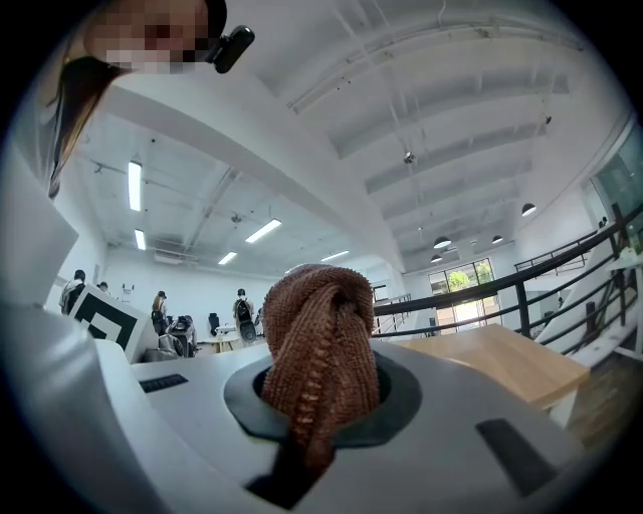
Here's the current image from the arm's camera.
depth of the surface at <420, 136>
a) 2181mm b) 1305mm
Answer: a
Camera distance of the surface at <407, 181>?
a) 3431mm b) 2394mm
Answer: a
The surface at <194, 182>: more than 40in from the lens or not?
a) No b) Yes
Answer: b
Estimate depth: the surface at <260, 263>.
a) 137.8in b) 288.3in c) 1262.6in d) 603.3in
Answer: b
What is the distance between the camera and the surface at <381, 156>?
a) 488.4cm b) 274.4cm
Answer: b
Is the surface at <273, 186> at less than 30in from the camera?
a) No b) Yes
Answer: a
